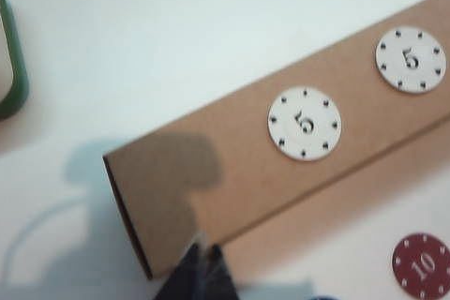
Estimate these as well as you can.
[request] Check the distance from my fingertips to the white chip at (304, 118). (Unit: centimeters) A rough figure will do.
[reply] About 14 centimeters
